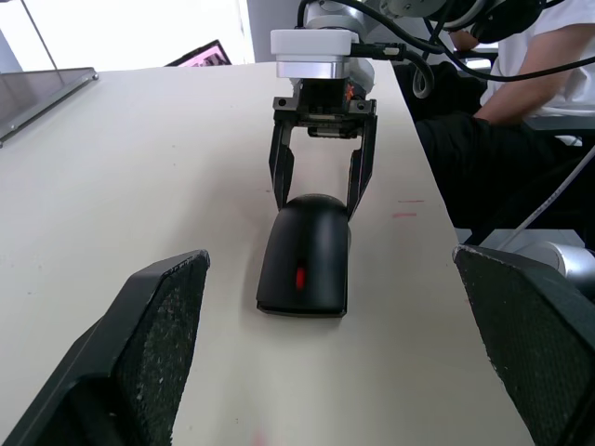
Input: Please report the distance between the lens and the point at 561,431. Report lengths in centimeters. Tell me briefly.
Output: Approximately 6.4 centimeters.
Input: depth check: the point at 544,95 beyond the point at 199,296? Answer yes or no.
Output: Yes.
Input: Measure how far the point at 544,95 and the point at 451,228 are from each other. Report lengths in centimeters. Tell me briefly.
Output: Straight line: 73.8 centimeters.
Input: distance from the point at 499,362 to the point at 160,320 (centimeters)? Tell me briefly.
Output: That's roughly 7.4 centimeters.
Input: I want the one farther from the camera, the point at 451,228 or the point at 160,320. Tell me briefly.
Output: The more distant is the point at 451,228.
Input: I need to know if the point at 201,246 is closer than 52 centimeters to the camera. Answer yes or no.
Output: Yes.
